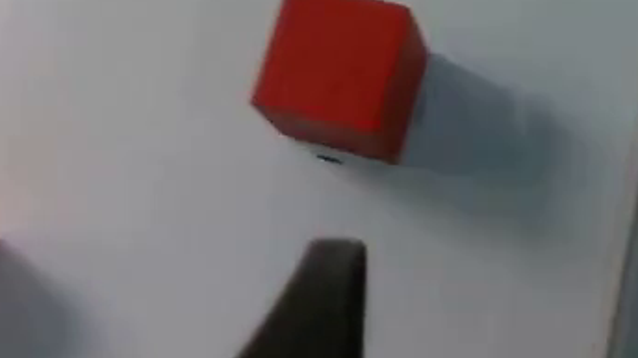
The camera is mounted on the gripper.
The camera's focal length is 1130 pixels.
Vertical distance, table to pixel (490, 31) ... 0 millimeters
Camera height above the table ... 434 millimeters
